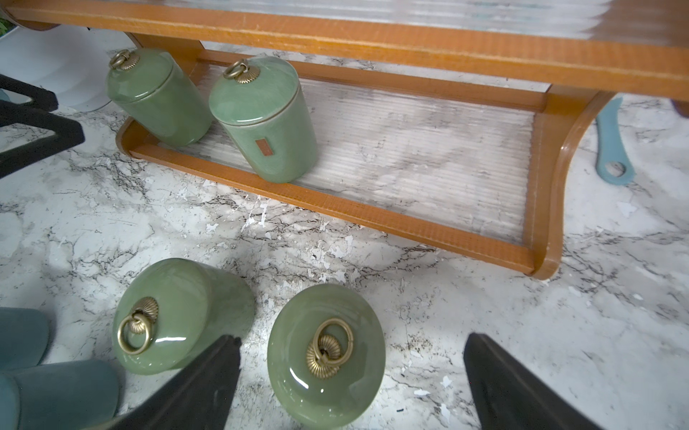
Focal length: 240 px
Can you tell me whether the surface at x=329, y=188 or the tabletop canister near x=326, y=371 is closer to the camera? the tabletop canister near x=326, y=371
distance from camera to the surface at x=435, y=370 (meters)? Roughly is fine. approx. 0.20 meters
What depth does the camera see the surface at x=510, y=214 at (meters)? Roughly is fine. approx. 0.24 meters
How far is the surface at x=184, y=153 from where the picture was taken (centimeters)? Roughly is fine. approx. 32 centimeters
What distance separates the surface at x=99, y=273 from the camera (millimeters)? approx. 280 millimeters
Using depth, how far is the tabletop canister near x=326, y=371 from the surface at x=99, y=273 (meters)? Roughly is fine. approx. 0.31 meters
